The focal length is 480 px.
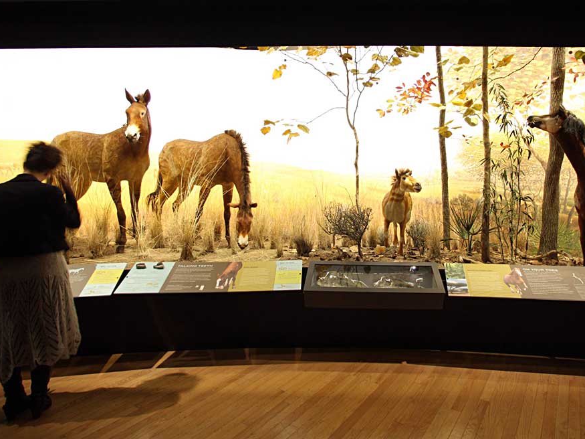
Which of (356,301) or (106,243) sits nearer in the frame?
(356,301)

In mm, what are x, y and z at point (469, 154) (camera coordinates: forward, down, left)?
(4125, -581, -1575)

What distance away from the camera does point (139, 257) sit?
436cm

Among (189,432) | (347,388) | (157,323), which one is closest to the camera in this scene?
(189,432)

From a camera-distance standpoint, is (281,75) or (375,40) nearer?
(375,40)

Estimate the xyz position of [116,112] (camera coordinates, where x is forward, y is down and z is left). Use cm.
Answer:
(449, -96, 155)

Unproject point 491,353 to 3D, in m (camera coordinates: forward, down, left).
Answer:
(3.89, 1.13, -1.68)

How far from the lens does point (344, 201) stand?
435cm

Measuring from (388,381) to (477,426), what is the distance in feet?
2.70

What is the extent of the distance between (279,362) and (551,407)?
2.00 meters

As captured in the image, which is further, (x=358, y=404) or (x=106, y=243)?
(x=106, y=243)

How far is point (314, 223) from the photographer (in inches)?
172

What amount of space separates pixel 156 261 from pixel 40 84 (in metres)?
1.90

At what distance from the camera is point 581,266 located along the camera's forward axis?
151 inches

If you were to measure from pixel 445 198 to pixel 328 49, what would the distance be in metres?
1.71

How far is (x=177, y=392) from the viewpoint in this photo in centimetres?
334

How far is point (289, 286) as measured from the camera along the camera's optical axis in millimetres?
3820

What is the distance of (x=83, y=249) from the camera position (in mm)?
4418

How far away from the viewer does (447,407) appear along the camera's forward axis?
2960 mm

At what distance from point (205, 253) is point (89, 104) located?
167cm

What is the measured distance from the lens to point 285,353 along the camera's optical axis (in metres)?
4.05

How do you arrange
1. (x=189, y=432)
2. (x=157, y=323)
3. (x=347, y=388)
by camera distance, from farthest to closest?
(x=157, y=323), (x=347, y=388), (x=189, y=432)

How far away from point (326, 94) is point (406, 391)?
2.63m
